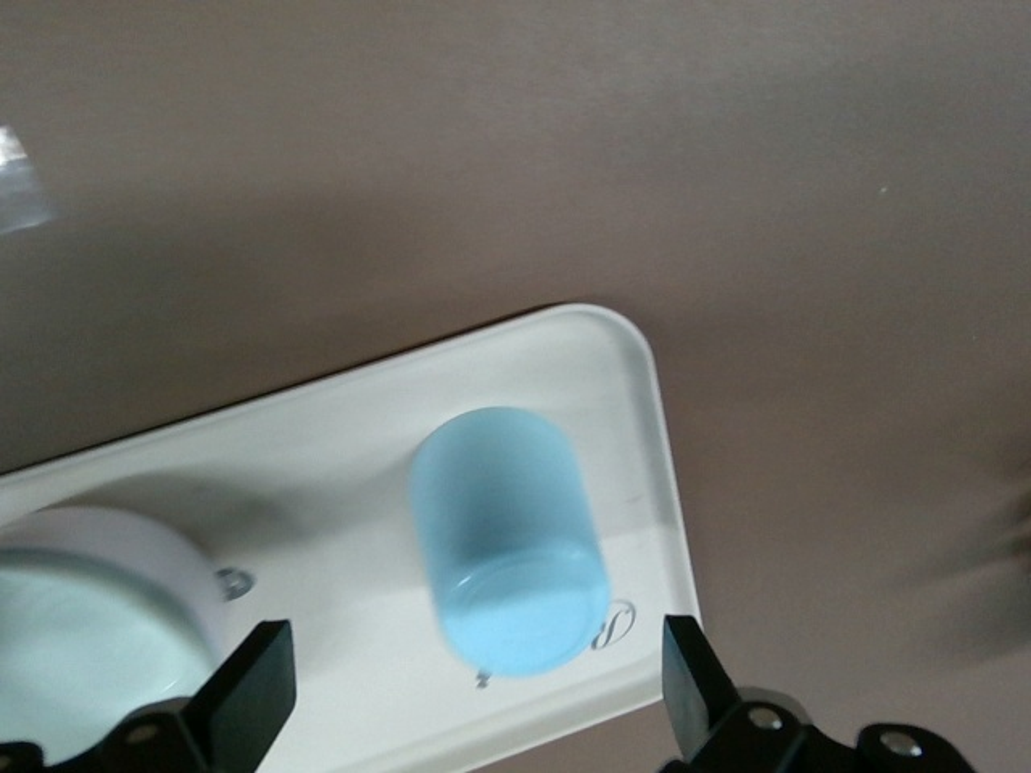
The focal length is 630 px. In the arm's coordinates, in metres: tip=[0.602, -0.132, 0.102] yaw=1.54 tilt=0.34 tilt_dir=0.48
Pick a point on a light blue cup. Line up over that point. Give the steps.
Light blue cup: at (500, 498)
Where the gripper would land: (469, 557)
Error right in the picture ≈ 0.013 m
Error up in the picture ≈ 0.007 m
Picture right, in the arm's axes = (cos(yaw), sin(yaw)) = (cos(1.54), sin(1.54)) = (0.031, 1.000)
Picture up, in the arm's axes = (-sin(yaw), cos(yaw)) = (-1.000, 0.031)
Move = error right * picture right + error up * picture up = 0.013 * (0.031, 1.000) + 0.007 * (-1.000, 0.031) = (-0.007, 0.013) m
Goal = tip + move = (0.602, -0.132) + (-0.007, 0.013) = (0.595, -0.119) m
Length of the move = sqrt((-0.007)^2 + 0.013^2) = 0.015 m
Lined up before moving (within 0.02 m)? 0.015 < 0.02, so yes
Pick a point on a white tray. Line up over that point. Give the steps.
White tray: at (284, 482)
Where the gripper would land: (469, 557)
Error right in the picture ≈ -0.070 m
Error up in the picture ≈ -0.010 m, after correcting for the viewing angle (in raw pixels, the point is above the landing spot)
Picture right, in the arm's axes = (cos(yaw), sin(yaw)) = (cos(1.54), sin(1.54)) = (0.031, 1.000)
Picture up, in the arm's axes = (-sin(yaw), cos(yaw)) = (-1.000, 0.031)
Move = error right * picture right + error up * picture up = -0.070 * (0.031, 1.000) + (-0.010) * (-1.000, 0.031) = (0.008, -0.070) m
Goal = tip + move = (0.602, -0.132) + (0.008, -0.070) = (0.610, -0.202) m
Length of the move = sqrt(0.008^2 + (-0.070)^2) = 0.070 m
Lined up before moving (within 0.02 m)? 0.070 >= 0.02, so no
